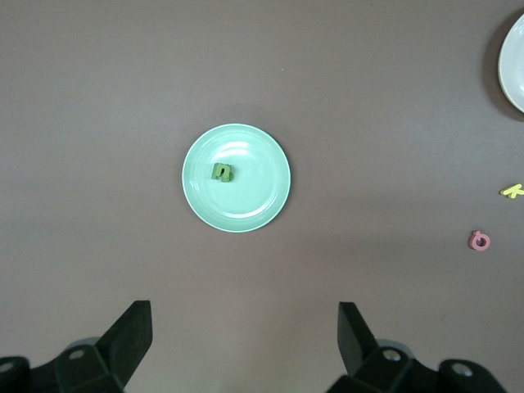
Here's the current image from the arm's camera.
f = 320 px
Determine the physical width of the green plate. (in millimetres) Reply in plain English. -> Looks like 201 millimetres.
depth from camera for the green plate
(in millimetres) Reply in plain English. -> Around 606 millimetres.
